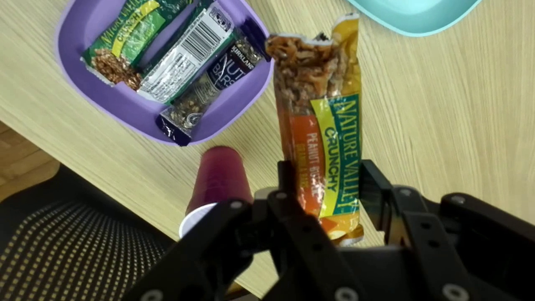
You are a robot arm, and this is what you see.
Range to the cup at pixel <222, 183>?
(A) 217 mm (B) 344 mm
B
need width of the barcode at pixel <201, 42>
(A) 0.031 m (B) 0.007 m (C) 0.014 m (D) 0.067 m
A
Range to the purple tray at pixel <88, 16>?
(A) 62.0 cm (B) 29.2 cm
B
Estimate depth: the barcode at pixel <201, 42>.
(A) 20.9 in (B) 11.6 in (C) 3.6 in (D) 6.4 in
B
